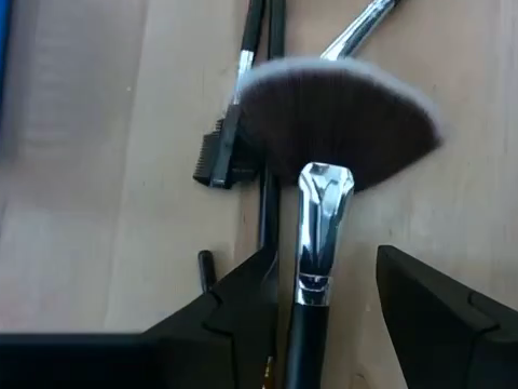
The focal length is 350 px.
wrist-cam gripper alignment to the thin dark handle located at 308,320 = 7 mm to the left; 17 mm down
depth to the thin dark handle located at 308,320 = 108 mm
